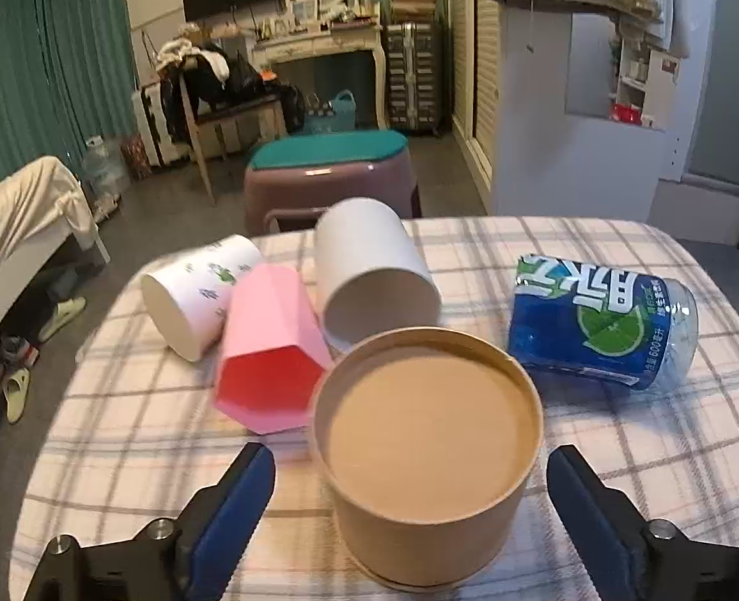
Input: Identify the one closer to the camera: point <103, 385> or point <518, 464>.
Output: Point <518, 464>.
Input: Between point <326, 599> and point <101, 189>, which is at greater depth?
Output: Point <101, 189>.
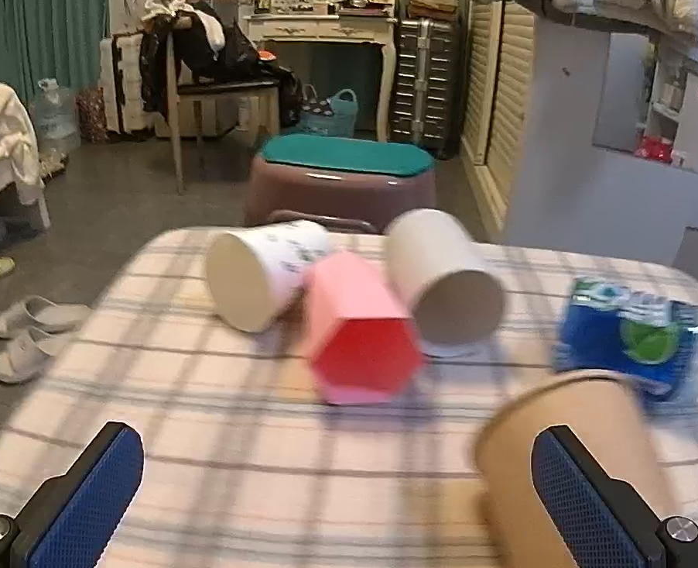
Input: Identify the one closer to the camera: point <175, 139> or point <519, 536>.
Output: Point <519, 536>.
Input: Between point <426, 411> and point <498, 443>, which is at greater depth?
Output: Point <426, 411>.
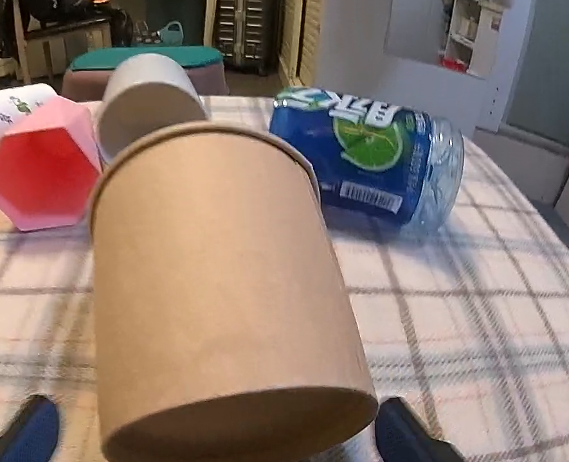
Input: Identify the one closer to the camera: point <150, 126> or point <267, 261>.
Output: Point <267, 261>.
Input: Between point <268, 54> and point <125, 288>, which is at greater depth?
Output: Point <268, 54>.
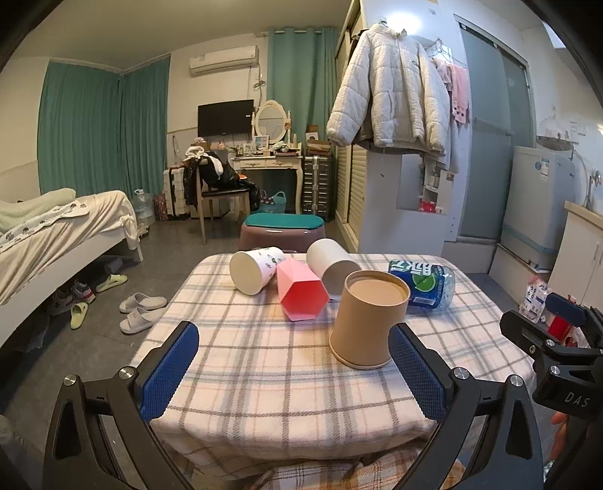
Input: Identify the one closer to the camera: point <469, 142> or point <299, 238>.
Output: Point <299, 238>.
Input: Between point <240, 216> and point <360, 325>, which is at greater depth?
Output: Point <240, 216>.
